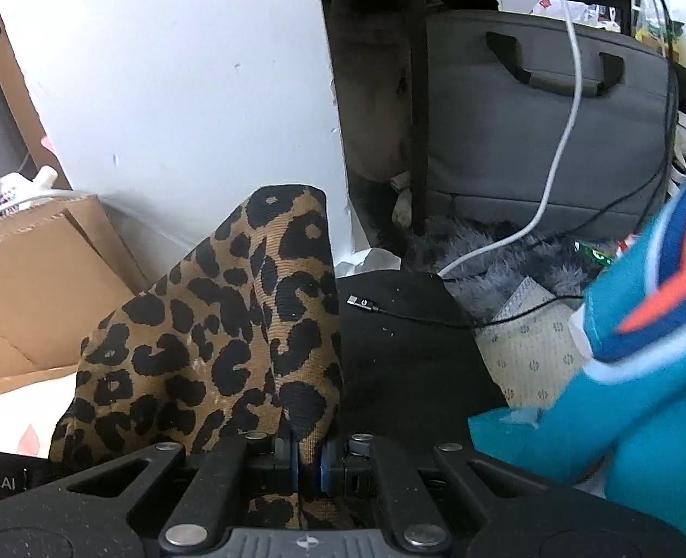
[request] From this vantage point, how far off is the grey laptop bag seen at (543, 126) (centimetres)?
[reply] 46.0 centimetres
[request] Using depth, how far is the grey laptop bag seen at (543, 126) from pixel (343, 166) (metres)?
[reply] 0.304 metres
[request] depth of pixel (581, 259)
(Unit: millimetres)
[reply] 481 millimetres
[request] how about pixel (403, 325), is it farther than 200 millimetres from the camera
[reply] yes
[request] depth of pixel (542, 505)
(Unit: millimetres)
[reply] 59 millimetres
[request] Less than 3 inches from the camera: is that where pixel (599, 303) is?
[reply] no
